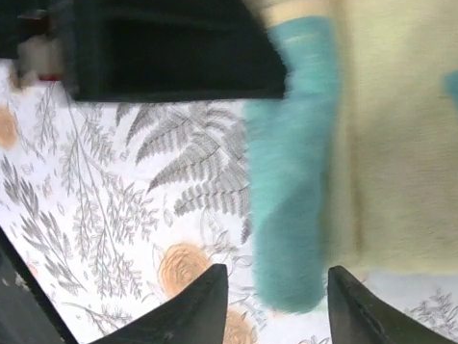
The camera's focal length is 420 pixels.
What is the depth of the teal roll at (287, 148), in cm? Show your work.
Real span: about 12.0 cm
Edges: (275, 308), (298, 18)
Apparent span = sqrt((298 - 275)^2 + (308 - 18)^2) = 291 px
Depth = focal length * real span / apparent span = 420 * 12.0 / 291 = 17.3 cm
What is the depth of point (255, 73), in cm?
15.3
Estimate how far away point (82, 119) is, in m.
0.255
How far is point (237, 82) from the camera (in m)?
0.149
